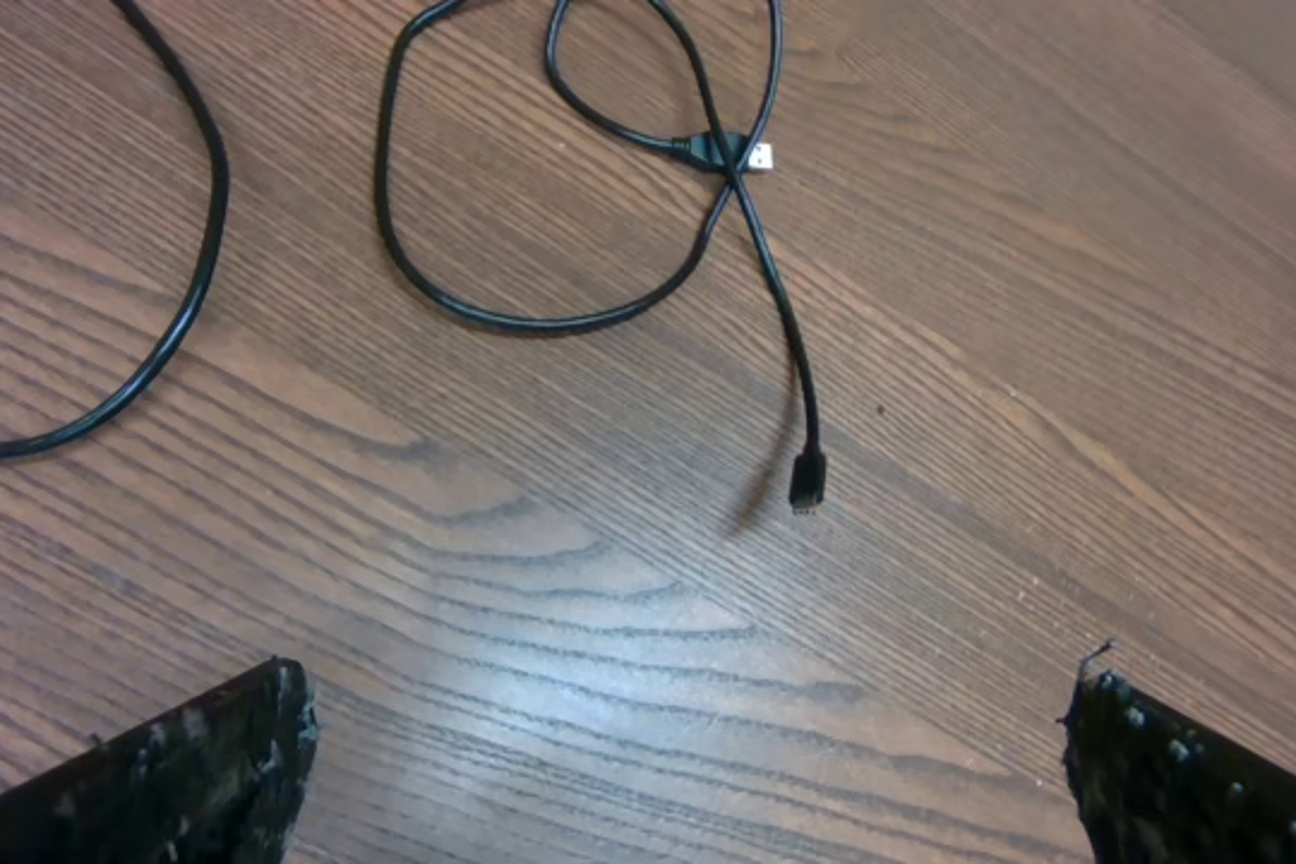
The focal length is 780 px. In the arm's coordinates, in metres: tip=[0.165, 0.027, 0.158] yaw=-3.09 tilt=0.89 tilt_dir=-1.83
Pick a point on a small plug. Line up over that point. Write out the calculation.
Small plug: pixel (810, 469)
Spot straight below the gripper: (505, 726)
Offset right in the picture ≈ 0.094 m
Offset up in the picture ≈ 0.087 m
Picture right, in the arm's axes = (cos(yaw), sin(yaw)) = (cos(-3.09), sin(-3.09)) = (-0.999, -0.052)
Picture up, in the arm's axes = (-sin(yaw), cos(yaw)) = (0.052, -0.999)
Move = offset right · picture right + offset up · picture up = 0.094 · (-0.999, -0.052) + 0.087 · (0.052, -0.999) = (-0.089, -0.092) m
New position = tip + move = (0.165, 0.027) + (-0.089, -0.092) = (0.076, -0.065) m
Length of the move = √((-0.089)² + (-0.092)²) = 0.128 m
Lined up to begin with (within 0.02 m)? 0.128 ≥ 0.02, so no
